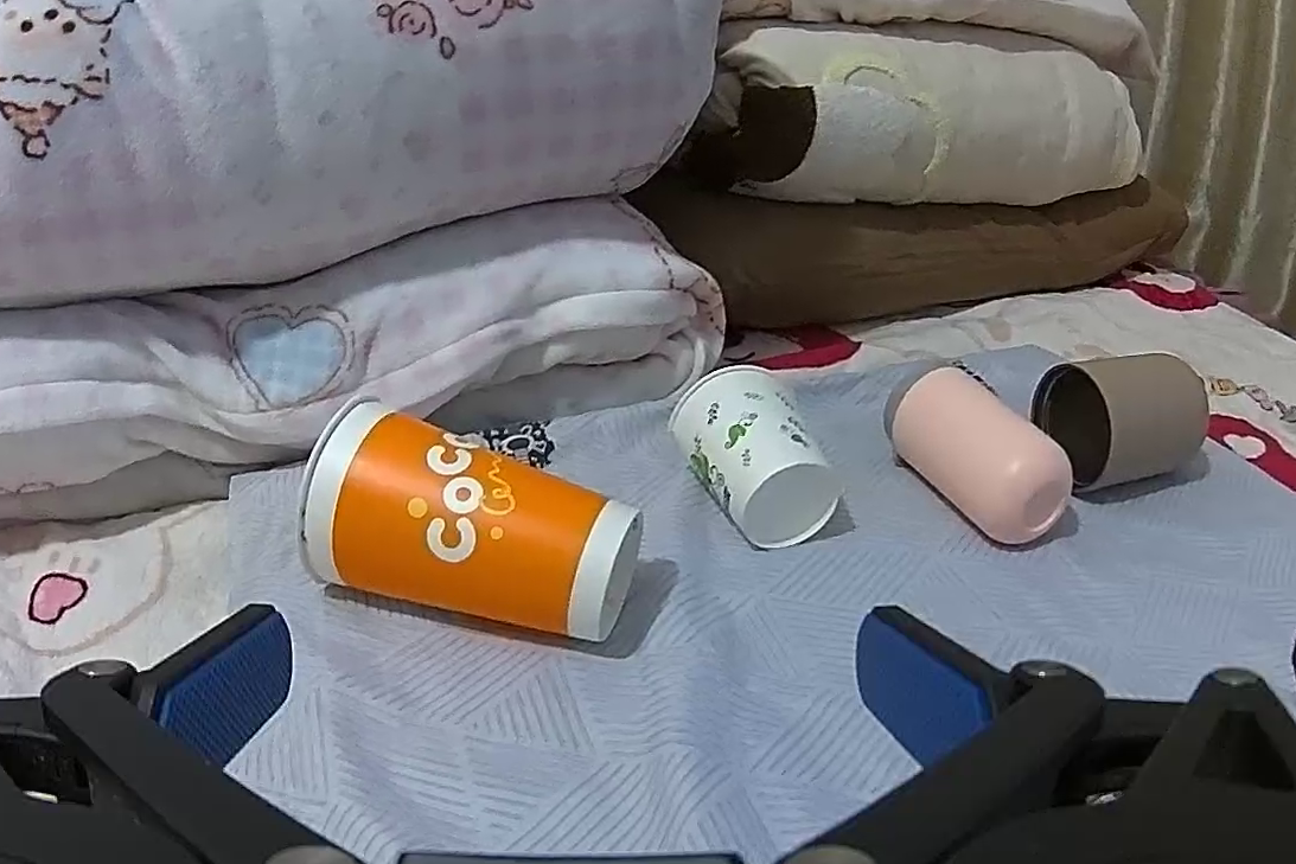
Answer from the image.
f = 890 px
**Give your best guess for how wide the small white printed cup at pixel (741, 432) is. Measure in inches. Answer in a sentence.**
I'd put it at 2.3 inches.

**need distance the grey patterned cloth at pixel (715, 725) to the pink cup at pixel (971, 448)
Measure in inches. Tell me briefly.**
Around 8.5 inches, point to point.

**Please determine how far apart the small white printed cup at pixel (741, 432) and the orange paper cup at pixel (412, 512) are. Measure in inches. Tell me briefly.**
~6.7 inches

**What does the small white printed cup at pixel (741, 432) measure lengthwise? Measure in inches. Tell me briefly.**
Somewhere around 4.0 inches.

